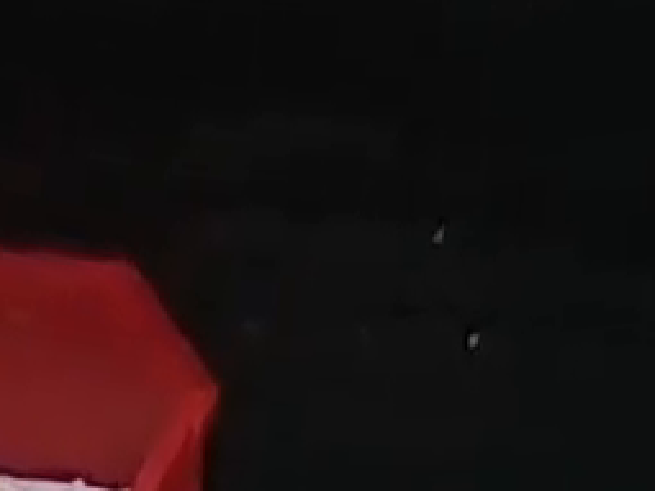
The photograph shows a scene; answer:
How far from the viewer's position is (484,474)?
1.675 ft

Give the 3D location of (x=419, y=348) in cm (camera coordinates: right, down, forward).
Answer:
(2.4, 2.7, 49.7)

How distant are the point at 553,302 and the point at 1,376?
0.479 feet

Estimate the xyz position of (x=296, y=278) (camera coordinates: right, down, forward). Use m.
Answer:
(-0.008, 0.009, 0.502)

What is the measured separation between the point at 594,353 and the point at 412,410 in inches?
2.03

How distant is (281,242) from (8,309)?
0.246ft

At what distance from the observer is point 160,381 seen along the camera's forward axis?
480mm

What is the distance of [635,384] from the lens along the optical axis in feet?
1.621

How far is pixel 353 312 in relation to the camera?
1.634ft

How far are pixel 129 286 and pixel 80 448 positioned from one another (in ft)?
0.157

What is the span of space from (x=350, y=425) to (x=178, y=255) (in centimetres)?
6.8

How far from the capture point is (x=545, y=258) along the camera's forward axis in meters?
0.477

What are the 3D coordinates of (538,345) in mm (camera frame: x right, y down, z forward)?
(55, 26, 489)

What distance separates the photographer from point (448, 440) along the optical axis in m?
0.506

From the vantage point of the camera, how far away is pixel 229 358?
51.5 cm

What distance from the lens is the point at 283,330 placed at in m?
0.509

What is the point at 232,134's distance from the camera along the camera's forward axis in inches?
19.75
